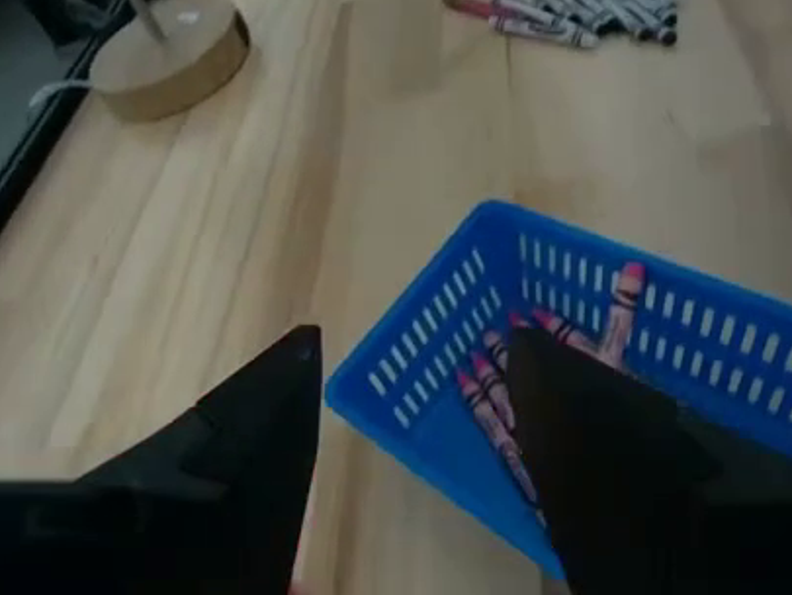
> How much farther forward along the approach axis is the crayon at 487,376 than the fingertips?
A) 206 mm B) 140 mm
B)
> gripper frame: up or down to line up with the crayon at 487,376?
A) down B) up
A)
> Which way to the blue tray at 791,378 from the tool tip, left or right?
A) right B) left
A)
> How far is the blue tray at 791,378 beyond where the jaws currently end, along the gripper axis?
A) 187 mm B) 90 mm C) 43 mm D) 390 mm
B)
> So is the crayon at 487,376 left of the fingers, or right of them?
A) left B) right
B)
